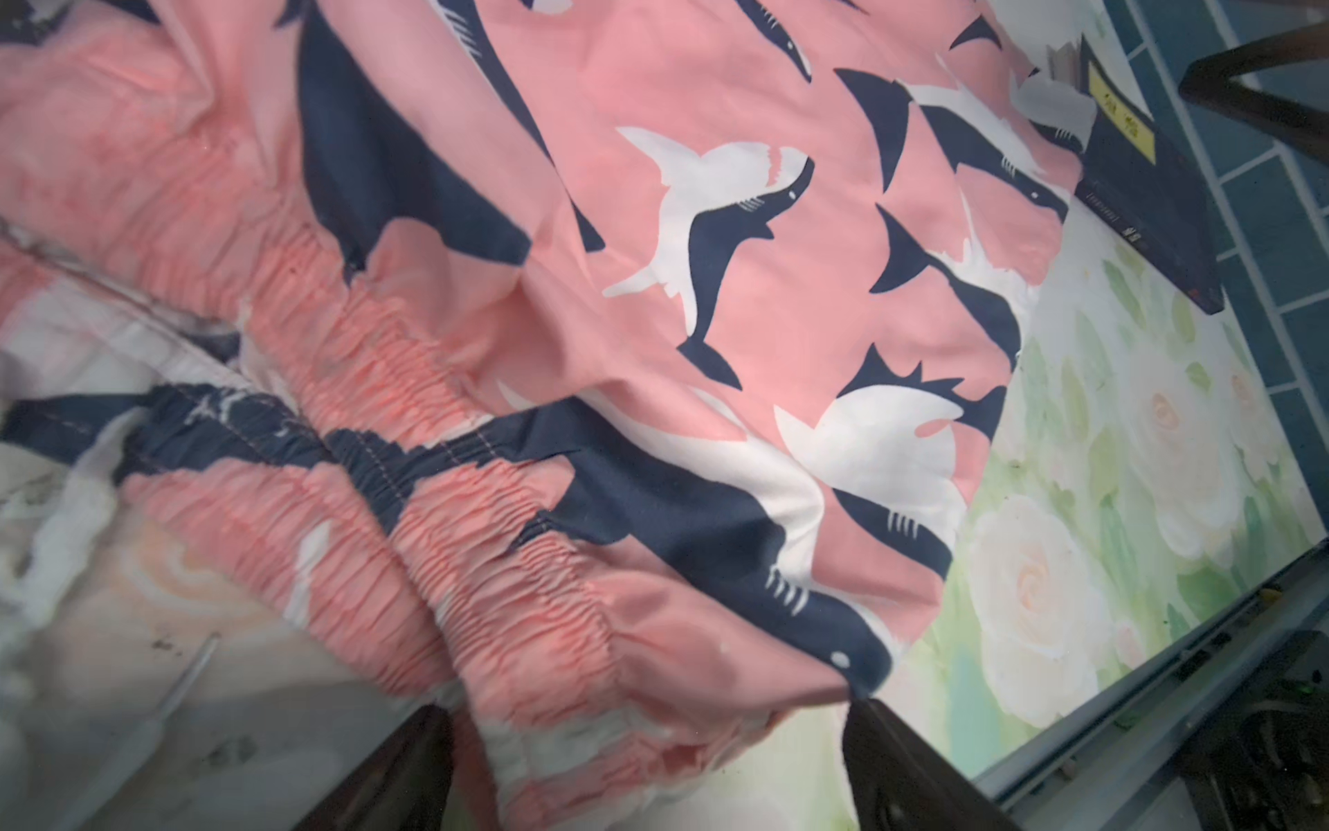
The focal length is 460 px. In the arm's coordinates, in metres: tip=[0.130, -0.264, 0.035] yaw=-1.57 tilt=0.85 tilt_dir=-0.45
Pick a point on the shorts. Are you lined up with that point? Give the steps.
Shorts: pixel (143, 158)
Where the gripper would land, going straight down: (652, 698)
Offset right in the picture ~ -0.096 m
Offset up in the picture ~ 0.088 m
Picture right, in the arm's axes = (cos(yaw), sin(yaw)) = (cos(-1.57), sin(-1.57)) = (0.001, -1.000)
Picture up, in the arm's axes = (-sin(yaw), cos(yaw)) = (1.000, 0.001)
Move = offset right * picture right + offset up * picture up = -0.096 * (0.001, -1.000) + 0.088 * (1.000, 0.001) = (0.088, 0.096) m
Goal = tip + move = (0.130, -0.264) + (0.088, 0.096) = (0.218, -0.168) m
Length of the move = sqrt(0.088**2 + 0.096**2) = 0.130 m
Lined up (within 0.02 m)? 0.130 >= 0.02, so no
